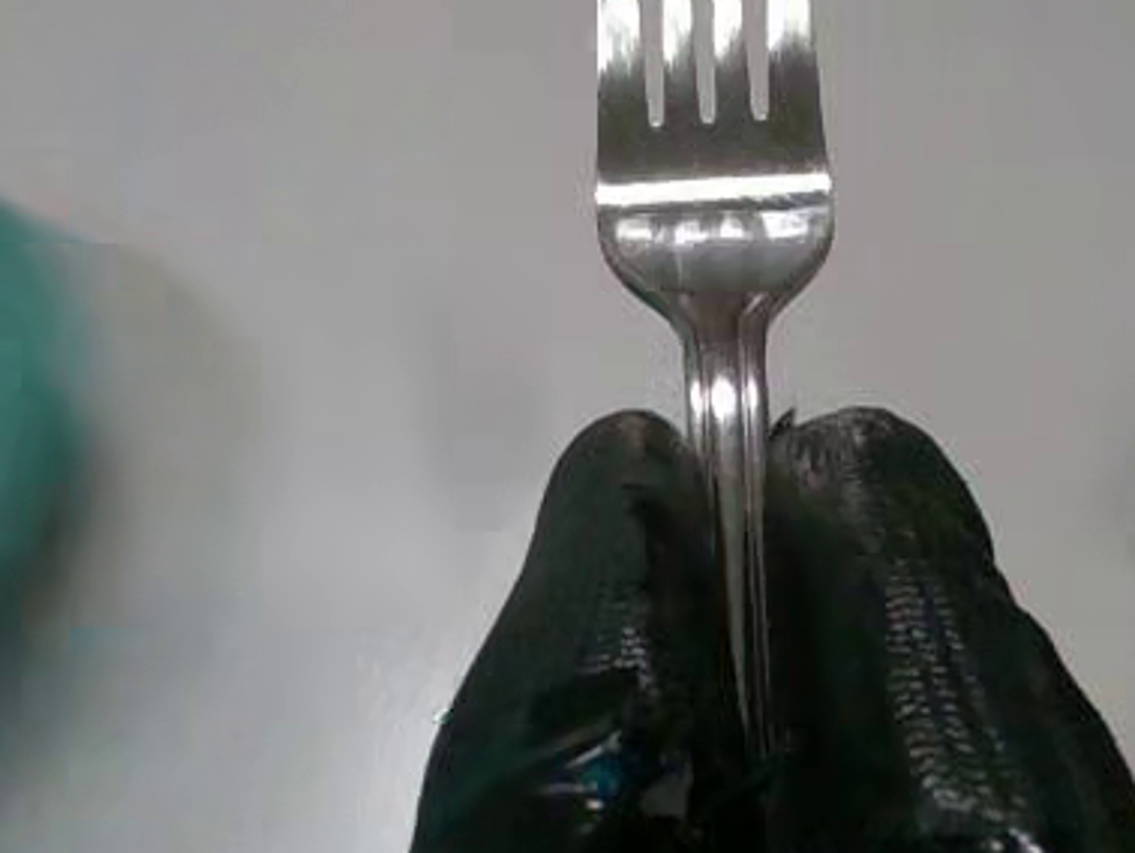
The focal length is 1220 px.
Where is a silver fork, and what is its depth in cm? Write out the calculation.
Location: (716, 199)
Edge pixels: (624, 282), (819, 269)
Apparent span = sqrt((819 - 624)^2 + (282 - 269)^2) = 195 px
Real span: about 1.9 cm
Distance from the camera = focal length * real span / apparent span = 1220 * 1.9 / 195 = 11.9 cm
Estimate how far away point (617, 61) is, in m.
0.12
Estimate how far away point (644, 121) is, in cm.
12.1
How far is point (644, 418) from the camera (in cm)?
9.4
